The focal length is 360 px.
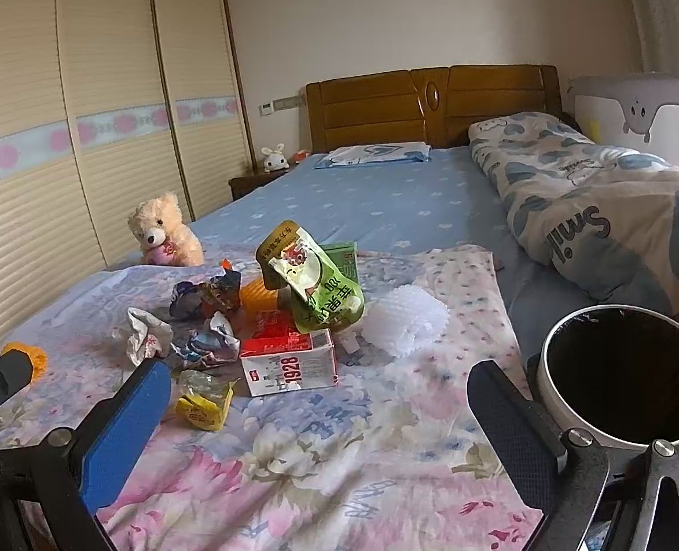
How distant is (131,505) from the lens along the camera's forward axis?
19.8 cm

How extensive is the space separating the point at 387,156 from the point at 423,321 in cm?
180.5

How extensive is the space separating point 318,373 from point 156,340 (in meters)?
0.216

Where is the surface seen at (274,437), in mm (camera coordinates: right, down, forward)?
(-52, 133, 267)

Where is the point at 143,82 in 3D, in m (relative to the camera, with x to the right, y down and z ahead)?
(-1.122, -1.111, 1.615)

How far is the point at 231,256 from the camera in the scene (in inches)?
33.23

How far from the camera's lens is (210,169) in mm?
2285

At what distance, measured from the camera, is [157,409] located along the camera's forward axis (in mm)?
95

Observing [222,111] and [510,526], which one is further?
[222,111]

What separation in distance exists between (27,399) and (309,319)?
0.390 meters

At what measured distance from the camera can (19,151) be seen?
3.212 ft

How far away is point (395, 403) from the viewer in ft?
0.945

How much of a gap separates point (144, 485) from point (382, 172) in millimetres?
1653

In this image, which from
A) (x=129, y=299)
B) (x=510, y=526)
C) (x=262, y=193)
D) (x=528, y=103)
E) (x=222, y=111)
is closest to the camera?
(x=510, y=526)

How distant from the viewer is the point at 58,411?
29.1 cm

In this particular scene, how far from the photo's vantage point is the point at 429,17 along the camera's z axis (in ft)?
6.097

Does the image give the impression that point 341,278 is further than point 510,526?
Yes

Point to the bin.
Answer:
[628, 383]
